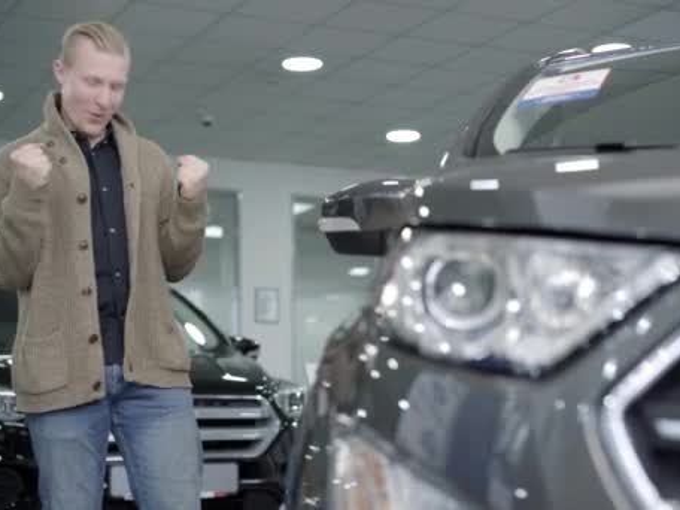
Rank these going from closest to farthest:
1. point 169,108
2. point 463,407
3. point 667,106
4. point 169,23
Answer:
point 463,407 → point 667,106 → point 169,23 → point 169,108

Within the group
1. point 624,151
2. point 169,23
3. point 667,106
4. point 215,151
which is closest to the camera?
point 624,151

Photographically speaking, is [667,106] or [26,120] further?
[26,120]

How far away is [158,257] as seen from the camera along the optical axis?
246 centimetres

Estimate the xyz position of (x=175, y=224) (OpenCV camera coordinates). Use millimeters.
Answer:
(-337, -63, 2448)

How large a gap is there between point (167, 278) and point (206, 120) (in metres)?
8.63

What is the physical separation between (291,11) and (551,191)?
719cm

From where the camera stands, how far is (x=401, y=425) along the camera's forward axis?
0.85 metres

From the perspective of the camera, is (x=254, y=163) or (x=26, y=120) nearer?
(x=26, y=120)

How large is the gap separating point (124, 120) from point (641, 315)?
1.86 meters

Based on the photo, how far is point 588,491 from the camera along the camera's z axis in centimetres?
76

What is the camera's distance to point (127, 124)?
2.49m

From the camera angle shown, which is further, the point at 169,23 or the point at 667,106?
the point at 169,23

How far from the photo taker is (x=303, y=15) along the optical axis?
796 cm

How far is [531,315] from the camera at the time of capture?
82cm

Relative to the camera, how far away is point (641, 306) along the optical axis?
79cm

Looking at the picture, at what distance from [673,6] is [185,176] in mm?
6292

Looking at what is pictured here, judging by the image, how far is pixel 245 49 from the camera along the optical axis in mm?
8735

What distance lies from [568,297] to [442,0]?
7.03m

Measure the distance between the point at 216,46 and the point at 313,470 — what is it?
7.94m

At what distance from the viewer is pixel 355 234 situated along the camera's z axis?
1101 mm

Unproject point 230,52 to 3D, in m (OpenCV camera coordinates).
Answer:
(-0.81, -1.50, 8.83)

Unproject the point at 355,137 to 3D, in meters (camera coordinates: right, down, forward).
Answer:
(0.16, -1.18, 11.99)
